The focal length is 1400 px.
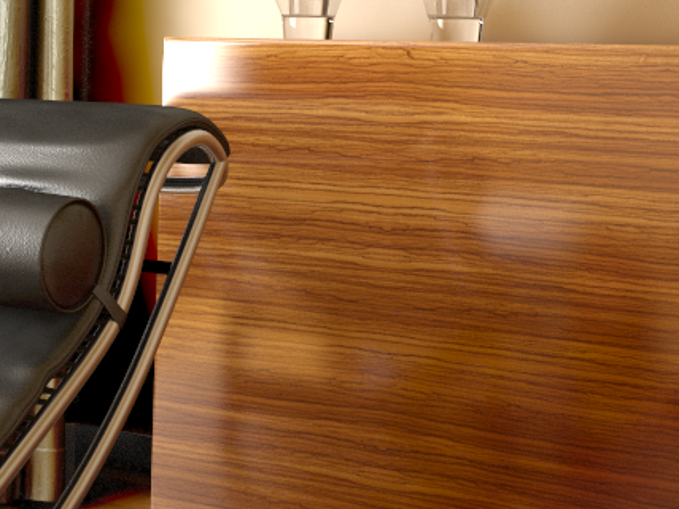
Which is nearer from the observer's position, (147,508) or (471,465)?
(471,465)

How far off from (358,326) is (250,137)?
1.13ft

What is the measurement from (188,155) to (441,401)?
0.57 m

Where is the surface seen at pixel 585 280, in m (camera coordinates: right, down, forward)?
(0.35, 0.03, 2.07)

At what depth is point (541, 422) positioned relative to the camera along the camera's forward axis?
213 cm

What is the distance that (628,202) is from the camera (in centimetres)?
203

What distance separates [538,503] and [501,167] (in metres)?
0.48

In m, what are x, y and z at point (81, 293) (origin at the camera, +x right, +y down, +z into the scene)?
(-0.29, 0.04, 1.61)

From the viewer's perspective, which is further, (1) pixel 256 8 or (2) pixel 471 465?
(1) pixel 256 8

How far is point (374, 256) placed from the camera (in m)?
2.21

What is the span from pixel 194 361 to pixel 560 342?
24.3 inches

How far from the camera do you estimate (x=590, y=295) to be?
207cm

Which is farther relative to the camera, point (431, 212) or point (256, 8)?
point (256, 8)

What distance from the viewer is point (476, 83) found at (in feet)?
6.91

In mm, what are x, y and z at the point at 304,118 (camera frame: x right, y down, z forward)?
(-55, -214, 2229)

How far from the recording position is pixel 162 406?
2.40 m

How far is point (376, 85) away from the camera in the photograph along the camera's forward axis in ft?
7.12

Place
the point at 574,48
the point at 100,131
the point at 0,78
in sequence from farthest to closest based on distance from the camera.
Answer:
the point at 0,78, the point at 574,48, the point at 100,131

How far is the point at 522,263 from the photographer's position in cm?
211

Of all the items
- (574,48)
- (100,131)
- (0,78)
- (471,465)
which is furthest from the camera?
(0,78)

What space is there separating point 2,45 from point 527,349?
1.17 meters

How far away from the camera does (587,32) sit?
2.47 metres

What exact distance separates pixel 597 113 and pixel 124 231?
74cm
